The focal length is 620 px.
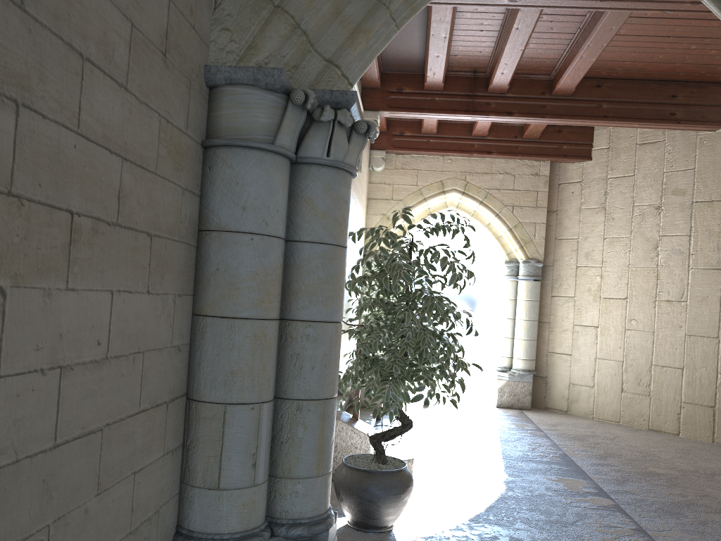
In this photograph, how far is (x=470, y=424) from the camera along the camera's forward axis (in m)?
6.15

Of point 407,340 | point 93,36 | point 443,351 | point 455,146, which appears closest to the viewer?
point 93,36

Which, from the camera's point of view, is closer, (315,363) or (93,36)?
(93,36)

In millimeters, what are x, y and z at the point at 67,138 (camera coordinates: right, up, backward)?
(-499, 274, -1061)

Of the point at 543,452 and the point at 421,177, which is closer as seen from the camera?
the point at 543,452

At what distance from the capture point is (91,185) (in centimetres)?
115

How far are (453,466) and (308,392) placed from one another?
2.89 metres

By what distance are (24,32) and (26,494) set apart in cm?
72

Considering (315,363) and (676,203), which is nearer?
(315,363)

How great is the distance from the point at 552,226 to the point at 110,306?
273 inches

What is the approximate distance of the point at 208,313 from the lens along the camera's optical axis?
1687 millimetres

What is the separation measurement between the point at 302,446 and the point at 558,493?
2682 millimetres

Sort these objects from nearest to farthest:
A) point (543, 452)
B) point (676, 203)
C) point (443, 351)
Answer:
point (443, 351) → point (543, 452) → point (676, 203)

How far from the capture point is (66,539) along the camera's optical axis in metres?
1.15

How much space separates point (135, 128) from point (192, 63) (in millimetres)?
389

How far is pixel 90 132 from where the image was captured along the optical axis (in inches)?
44.7

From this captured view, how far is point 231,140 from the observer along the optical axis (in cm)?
167

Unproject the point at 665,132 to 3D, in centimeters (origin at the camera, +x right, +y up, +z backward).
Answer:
(321, 175, -656)

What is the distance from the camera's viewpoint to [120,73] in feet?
4.04

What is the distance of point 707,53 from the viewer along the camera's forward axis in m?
5.07

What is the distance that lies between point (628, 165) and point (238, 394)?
250 inches

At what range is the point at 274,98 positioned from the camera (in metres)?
1.73

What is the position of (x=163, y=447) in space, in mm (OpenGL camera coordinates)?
(-502, -377, -1590)
